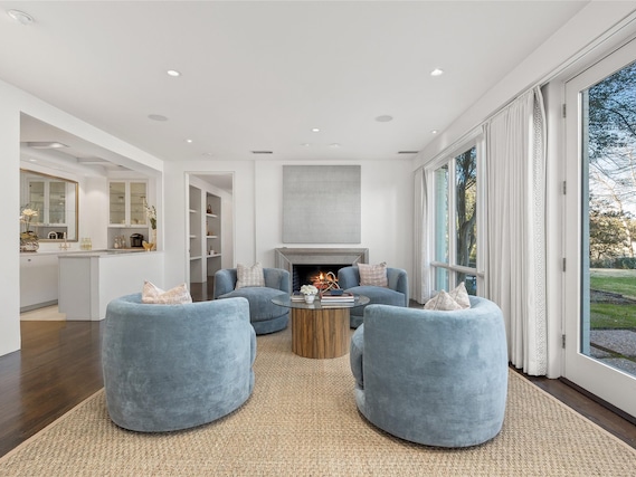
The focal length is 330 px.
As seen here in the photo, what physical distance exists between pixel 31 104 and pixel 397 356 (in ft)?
14.8

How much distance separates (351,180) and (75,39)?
4.65 metres

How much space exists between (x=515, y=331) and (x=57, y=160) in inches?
284

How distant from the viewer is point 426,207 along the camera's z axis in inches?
229

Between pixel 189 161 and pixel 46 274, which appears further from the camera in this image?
pixel 189 161

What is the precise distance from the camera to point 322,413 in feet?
6.92

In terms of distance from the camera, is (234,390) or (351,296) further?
(351,296)

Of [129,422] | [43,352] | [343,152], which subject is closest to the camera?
[129,422]

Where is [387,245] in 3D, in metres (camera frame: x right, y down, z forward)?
(1.35, 0.13, 6.40)

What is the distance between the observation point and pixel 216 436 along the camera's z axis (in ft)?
6.09

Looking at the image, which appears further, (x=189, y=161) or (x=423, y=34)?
(x=189, y=161)

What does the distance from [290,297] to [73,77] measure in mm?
3077

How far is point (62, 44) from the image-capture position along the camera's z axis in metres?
2.55

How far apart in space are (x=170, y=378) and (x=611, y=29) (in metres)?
3.43

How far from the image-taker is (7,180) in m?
3.22

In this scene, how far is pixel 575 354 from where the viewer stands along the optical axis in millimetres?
2630

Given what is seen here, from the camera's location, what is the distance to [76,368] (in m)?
2.89

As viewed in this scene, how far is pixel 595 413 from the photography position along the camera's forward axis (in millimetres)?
2198

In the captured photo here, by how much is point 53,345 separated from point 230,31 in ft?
12.1

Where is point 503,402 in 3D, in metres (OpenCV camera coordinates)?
(1.05, 0.93, 1.87)

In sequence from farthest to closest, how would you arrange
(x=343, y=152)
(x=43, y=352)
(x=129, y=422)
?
1. (x=343, y=152)
2. (x=43, y=352)
3. (x=129, y=422)

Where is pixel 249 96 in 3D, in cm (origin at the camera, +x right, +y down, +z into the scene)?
(-75, -156, 355)

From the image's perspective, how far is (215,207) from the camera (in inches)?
360
